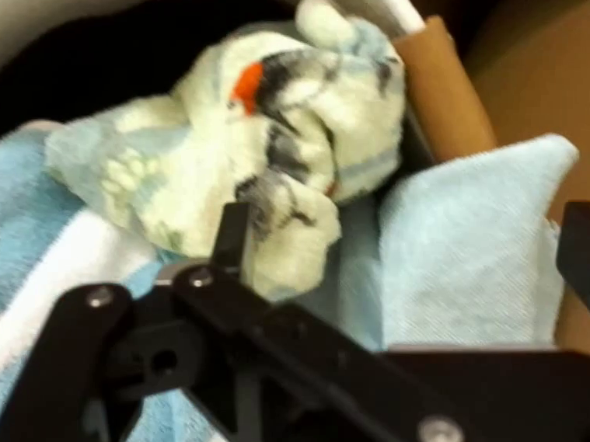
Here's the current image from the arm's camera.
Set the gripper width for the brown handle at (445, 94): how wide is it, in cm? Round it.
About 3 centimetres
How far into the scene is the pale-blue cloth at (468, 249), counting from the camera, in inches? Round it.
About 10 inches
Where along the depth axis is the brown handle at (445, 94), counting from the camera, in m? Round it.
About 0.26 metres
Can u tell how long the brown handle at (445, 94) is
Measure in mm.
About 60 millimetres
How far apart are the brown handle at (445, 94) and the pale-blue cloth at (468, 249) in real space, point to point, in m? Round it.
About 0.07 metres
